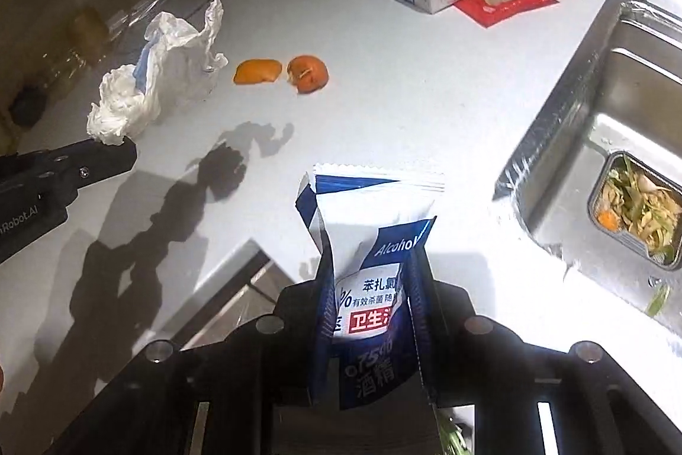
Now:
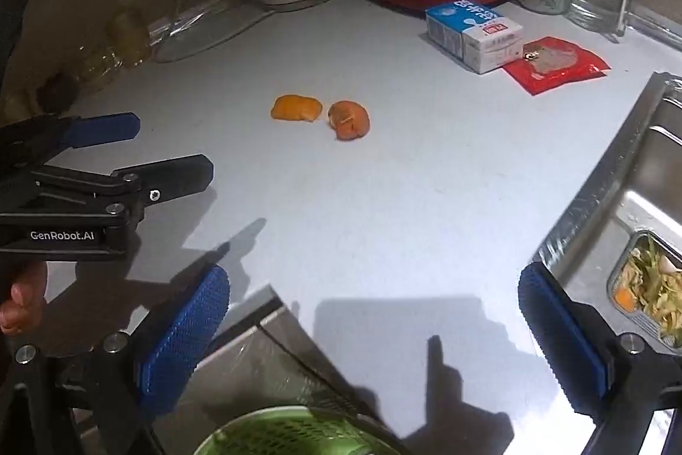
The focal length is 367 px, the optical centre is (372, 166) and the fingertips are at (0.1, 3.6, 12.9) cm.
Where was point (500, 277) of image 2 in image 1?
[472, 199]
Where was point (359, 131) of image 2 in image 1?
[319, 83]
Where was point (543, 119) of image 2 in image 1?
[499, 49]
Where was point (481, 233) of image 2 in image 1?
[447, 161]
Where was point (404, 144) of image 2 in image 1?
[363, 89]
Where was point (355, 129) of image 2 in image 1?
[314, 81]
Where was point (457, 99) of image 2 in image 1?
[411, 40]
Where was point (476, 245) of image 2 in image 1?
[444, 173]
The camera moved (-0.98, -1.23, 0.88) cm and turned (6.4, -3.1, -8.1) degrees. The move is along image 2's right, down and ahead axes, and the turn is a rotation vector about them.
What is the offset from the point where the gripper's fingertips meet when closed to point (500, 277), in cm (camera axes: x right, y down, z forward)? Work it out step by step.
Match in image 1: (472, 199)
Lens distortion: too large to triangulate
Depth by eye ~ 20.7 cm
Right of the camera ~ 7.8 cm
Down from the camera ~ 6.8 cm
From the fingertips = (right, down, depth) - fingertips = (7.8, 6.8, 20.7) - (0.1, 3.6, 12.9) = (7.7, 3.2, 7.8) cm
Between the fingers? no
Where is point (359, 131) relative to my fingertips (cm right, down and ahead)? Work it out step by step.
Match in image 1: (319, 83)
Lens distortion: too large to triangulate
Depth by eye ~ 30.4 cm
Right of the camera = (x - centre x) * depth / focal length = (359 - 372) * 30.4 / 367 = -1.1 cm
Down from the camera = (y - centre y) * depth / focal length = (131 - 166) * 30.4 / 367 = -2.9 cm
From the fingertips = (right, down, depth) - fingertips = (-1.1, -2.9, 30.4) - (0.1, 3.6, 12.9) = (-1.2, -6.5, 17.5) cm
Between the fingers? no
